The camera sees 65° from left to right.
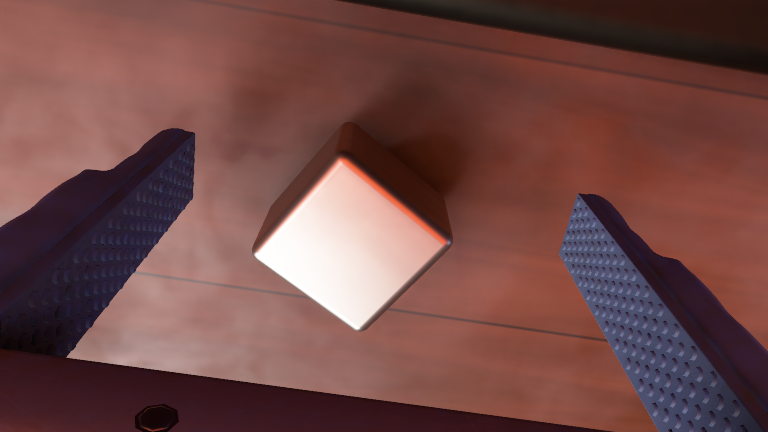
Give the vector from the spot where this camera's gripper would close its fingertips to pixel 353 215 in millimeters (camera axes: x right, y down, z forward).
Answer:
(-10, 7, -14)

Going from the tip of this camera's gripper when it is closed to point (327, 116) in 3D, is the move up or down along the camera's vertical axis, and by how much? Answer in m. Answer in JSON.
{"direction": "up", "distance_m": 0.029}

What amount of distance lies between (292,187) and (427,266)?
0.056 meters

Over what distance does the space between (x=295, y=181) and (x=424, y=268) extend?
5.7 centimetres

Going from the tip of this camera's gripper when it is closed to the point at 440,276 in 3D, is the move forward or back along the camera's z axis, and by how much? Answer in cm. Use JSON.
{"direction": "forward", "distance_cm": 4.0}

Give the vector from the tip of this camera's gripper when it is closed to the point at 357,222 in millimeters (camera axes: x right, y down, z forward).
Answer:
(-9, 9, -13)

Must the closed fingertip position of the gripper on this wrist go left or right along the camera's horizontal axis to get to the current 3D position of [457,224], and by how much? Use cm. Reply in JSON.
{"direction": "right", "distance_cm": 2.9}

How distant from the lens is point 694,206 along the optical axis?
0.772 feet

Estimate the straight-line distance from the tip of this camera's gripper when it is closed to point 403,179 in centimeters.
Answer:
0.8

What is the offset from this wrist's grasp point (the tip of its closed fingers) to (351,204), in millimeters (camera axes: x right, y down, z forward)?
(-10, 3, -16)

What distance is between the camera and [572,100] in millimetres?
219

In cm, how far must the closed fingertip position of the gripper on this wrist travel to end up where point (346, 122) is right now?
3.1

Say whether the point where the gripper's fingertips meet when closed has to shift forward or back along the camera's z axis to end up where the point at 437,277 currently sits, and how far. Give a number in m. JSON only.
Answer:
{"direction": "forward", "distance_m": 0.040}

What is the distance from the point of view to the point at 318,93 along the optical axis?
8.60 inches

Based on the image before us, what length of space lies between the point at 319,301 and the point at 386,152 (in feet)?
0.190

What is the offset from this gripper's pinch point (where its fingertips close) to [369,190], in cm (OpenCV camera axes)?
(-0.5, -0.1, -1.8)

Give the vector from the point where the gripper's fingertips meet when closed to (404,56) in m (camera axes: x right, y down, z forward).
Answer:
(0.007, -0.049, 0.005)

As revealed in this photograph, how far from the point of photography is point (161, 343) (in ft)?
0.860

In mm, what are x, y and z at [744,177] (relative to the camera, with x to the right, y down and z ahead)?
(137, -15, 230)

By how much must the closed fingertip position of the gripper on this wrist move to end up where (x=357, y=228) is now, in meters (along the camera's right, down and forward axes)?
(-0.009, 0.011, -0.013)
